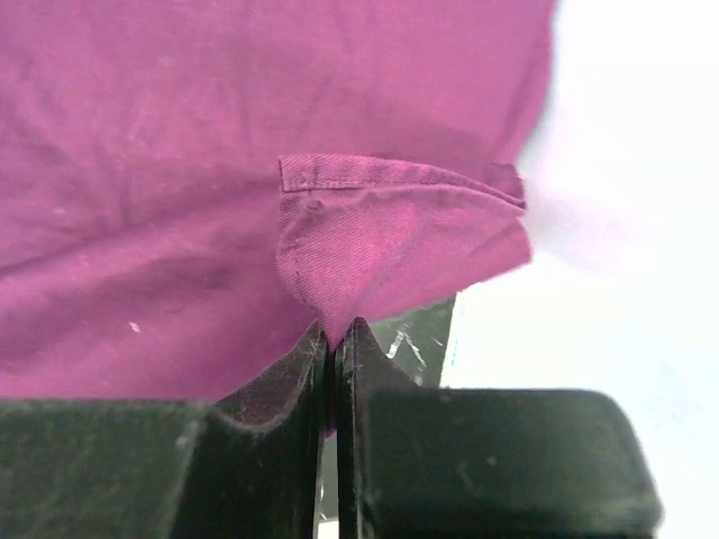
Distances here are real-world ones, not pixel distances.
Input: So how far is point <194, 238> from point <573, 149>?
Output: The 3D distance between point <194, 238> and point <573, 149> comes to 27.8 cm.
Input: So how far is point <176, 249> from point <627, 78>?
Output: The 3D distance between point <176, 249> and point <627, 78> comes to 31.6 cm.
Input: So how far is point <374, 225> from point <129, 362>?
Output: The 3D distance between point <374, 225> and point <129, 362> comes to 19.3 cm.
Input: Camera distance of point <176, 249>?
Output: Looking through the camera, point <176, 249> is about 26.7 cm away.
Input: how far away is point <374, 225> from the camera in this shot
Output: The depth at point <374, 225> is 15.5 cm.
